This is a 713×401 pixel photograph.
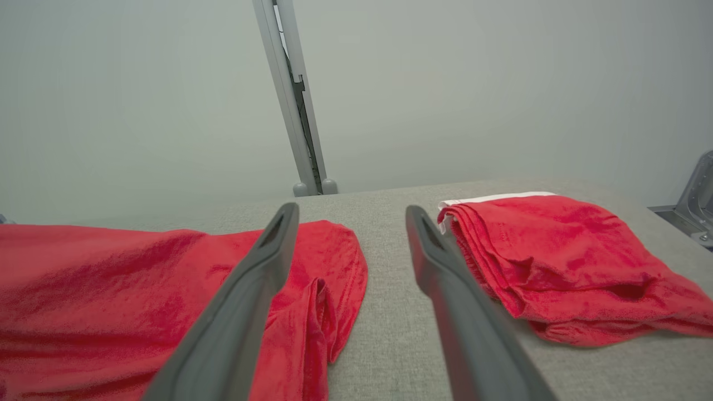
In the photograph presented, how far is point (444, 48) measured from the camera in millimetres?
559

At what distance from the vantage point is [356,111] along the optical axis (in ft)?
2.075

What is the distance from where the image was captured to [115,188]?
2.442 feet

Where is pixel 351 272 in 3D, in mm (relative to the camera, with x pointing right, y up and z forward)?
(-3, -67, 246)

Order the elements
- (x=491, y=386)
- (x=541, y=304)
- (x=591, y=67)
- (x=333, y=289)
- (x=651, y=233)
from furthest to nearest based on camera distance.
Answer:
(x=591, y=67), (x=651, y=233), (x=333, y=289), (x=541, y=304), (x=491, y=386)

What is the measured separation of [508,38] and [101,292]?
0.728 meters

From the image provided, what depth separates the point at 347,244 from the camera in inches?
10.16

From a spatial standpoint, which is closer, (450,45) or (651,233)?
(651,233)

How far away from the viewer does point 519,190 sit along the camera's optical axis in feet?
1.230

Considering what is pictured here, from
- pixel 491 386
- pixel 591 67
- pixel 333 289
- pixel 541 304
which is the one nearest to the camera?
pixel 491 386

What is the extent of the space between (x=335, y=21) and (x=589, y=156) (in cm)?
67.1

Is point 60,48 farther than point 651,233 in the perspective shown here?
Yes

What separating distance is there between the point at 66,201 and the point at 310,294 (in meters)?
1.009

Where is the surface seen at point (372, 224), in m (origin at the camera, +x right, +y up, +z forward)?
(0.021, -0.032, 0.332)

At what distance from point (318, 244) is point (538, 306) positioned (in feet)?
0.572

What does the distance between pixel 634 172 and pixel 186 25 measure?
1094 mm

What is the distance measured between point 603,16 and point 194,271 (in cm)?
80.2

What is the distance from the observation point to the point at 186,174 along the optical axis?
718 mm

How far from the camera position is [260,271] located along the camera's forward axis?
0.251 feet

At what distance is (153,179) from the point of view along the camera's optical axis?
0.727 m

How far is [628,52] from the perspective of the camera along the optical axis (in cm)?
53.5

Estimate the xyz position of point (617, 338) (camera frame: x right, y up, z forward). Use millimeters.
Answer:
(180, -97, 178)

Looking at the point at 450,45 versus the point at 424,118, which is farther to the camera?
the point at 424,118
